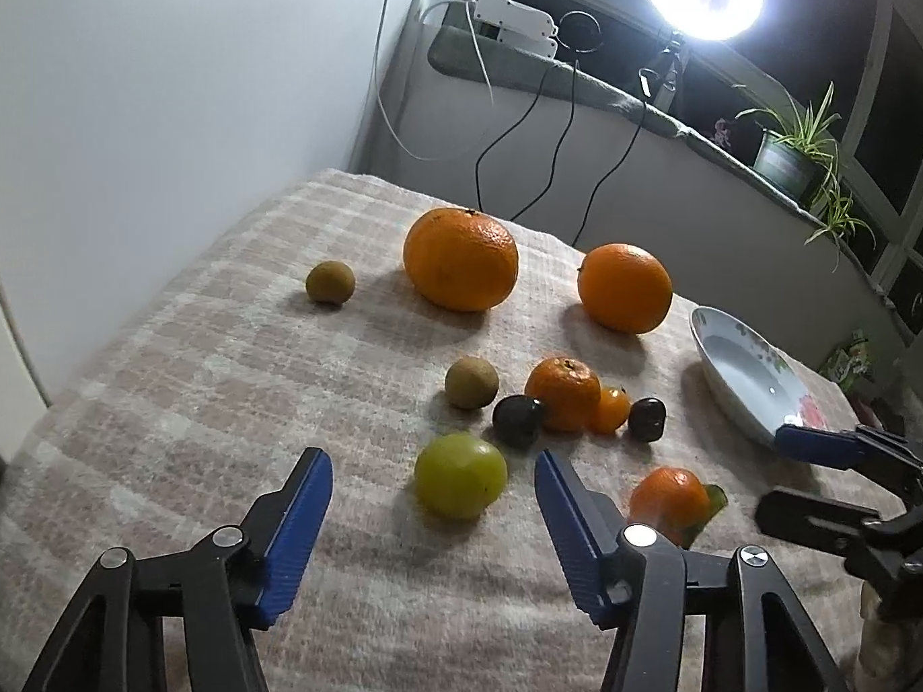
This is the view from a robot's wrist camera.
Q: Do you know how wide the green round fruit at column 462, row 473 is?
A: I'd estimate 3.3 cm.
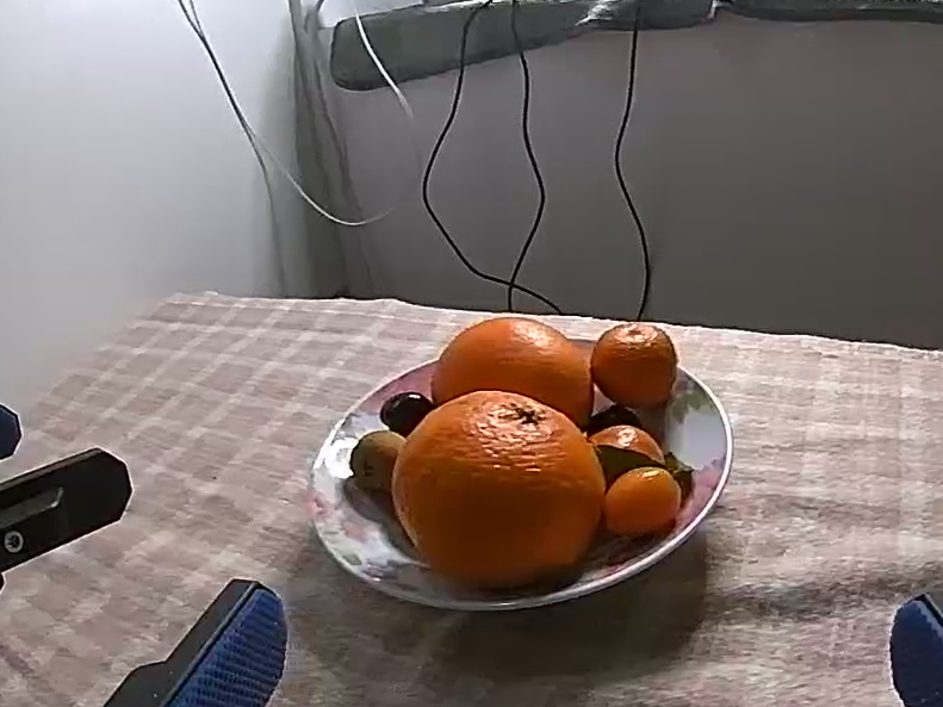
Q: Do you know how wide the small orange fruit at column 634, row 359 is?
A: I'd estimate 3.8 cm.
